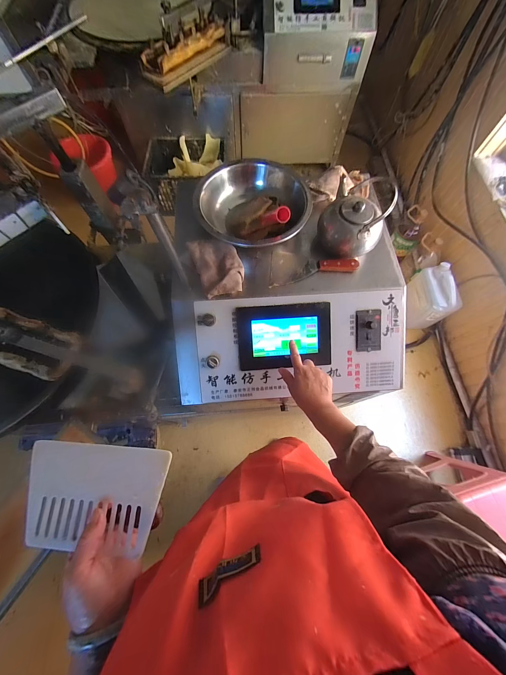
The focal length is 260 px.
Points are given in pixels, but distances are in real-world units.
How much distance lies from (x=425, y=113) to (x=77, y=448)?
2310mm

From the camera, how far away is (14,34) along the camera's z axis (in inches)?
47.45

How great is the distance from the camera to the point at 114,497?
0.978ft

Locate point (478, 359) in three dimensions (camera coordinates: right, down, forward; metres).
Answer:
(1.059, 0.104, 1.210)

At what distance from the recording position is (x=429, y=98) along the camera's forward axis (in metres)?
1.514

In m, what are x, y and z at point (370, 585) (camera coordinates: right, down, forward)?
(0.081, 0.172, 0.179)

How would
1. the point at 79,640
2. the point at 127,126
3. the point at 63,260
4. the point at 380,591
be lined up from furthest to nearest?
the point at 127,126, the point at 63,260, the point at 79,640, the point at 380,591

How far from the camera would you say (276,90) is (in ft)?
4.838

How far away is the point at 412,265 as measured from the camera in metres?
1.491

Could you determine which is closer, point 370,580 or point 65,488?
point 370,580

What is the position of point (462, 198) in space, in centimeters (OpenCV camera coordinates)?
(107.9, -71.2, 132.6)

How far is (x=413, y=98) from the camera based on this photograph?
170.4 cm

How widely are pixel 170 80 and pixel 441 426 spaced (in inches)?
79.82

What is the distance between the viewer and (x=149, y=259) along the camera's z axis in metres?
0.850

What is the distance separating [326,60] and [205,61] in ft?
2.196

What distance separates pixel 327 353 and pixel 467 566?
40.5 cm

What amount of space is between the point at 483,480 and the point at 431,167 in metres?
1.650

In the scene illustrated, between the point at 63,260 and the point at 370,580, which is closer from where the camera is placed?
the point at 370,580

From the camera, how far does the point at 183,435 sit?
1.237 meters

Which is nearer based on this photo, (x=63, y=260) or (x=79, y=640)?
(x=79, y=640)

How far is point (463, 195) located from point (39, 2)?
2.312m

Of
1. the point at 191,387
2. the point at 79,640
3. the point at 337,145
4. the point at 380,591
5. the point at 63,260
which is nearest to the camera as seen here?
the point at 380,591

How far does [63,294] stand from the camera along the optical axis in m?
0.810
